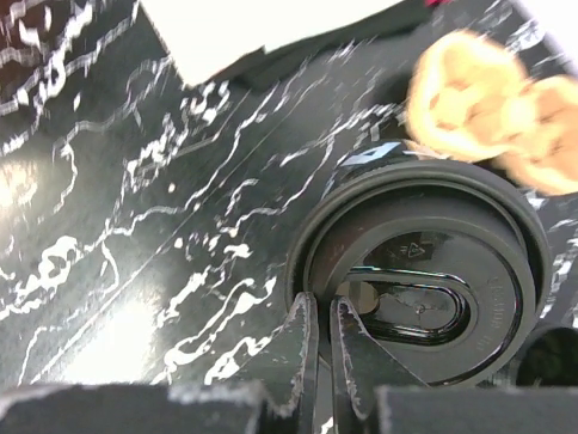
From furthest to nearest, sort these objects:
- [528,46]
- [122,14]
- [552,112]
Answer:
[528,46] > [552,112] > [122,14]

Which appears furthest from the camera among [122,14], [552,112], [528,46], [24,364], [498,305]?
[528,46]

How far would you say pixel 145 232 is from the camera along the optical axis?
1.373 ft

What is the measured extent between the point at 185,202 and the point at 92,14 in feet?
0.572

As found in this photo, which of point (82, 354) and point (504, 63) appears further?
point (504, 63)

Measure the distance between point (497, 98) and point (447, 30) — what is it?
103 millimetres

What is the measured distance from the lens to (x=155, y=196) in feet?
1.384

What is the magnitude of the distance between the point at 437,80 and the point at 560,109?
0.494 feet

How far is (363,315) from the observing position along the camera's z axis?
0.515 ft

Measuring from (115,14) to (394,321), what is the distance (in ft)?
1.257

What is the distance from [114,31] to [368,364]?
41.6 cm

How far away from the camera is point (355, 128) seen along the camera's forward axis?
0.467 m

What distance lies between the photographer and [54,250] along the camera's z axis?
0.402 metres

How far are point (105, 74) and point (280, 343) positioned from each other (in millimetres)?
382

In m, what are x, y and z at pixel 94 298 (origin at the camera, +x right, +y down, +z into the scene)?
(-0.164, 0.069, 0.407)

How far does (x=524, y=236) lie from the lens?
5.64 inches

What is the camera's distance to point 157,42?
42.8cm

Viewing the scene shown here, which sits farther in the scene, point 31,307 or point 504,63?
point 504,63

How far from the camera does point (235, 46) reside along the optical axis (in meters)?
0.405

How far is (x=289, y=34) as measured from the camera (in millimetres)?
409

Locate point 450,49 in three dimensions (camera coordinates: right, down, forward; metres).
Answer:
(0.148, -0.153, 0.423)

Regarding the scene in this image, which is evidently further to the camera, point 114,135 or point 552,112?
point 552,112

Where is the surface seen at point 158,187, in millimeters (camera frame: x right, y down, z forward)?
(-114, -26, 423)
